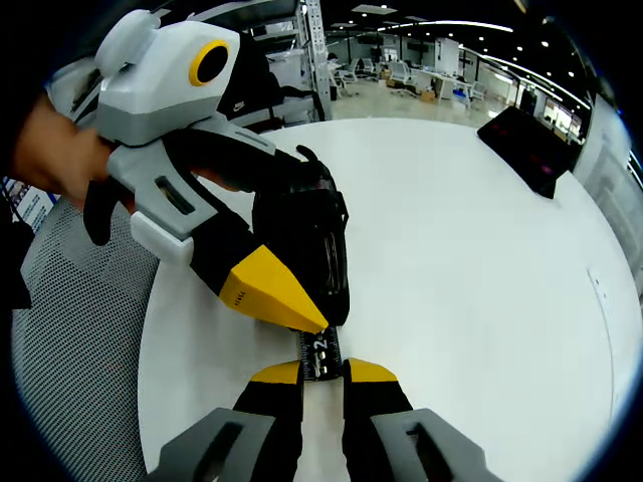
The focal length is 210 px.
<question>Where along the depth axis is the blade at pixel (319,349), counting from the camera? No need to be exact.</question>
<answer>approx. 118 millimeters</answer>
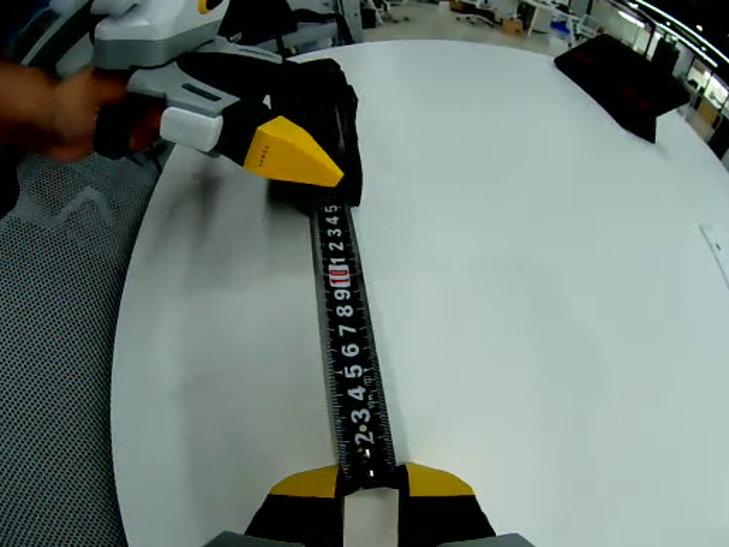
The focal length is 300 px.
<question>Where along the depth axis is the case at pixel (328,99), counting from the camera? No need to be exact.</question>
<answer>approx. 155 millimeters</answer>
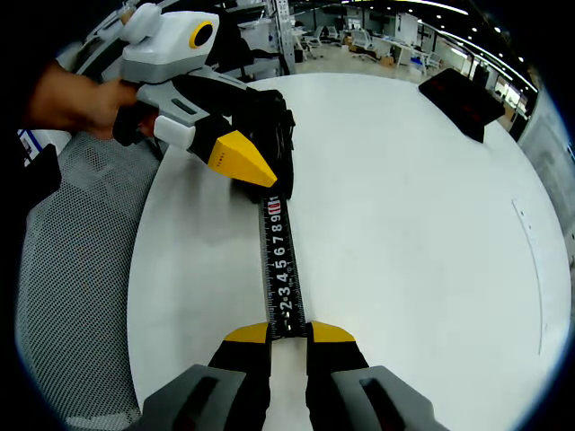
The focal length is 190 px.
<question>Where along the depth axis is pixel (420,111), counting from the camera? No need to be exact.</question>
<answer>approx. 246 millimeters</answer>
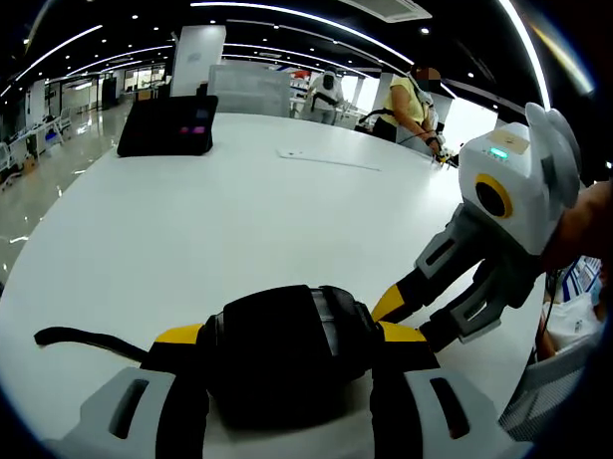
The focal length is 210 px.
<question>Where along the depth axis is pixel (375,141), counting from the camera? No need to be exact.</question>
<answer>approx. 1041 millimeters</answer>
